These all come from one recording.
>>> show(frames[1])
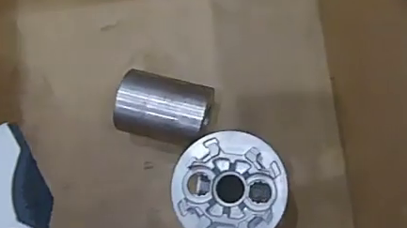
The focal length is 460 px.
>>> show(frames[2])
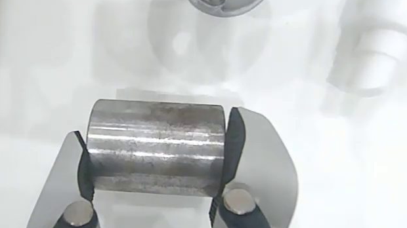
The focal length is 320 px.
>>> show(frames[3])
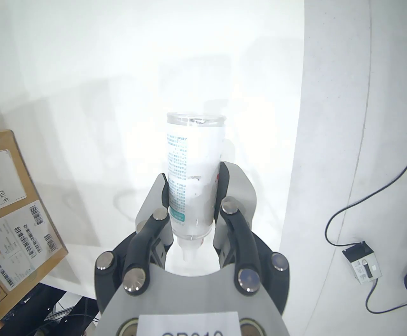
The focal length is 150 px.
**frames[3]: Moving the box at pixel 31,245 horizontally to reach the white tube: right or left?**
Right.

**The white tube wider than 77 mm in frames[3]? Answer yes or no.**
No.

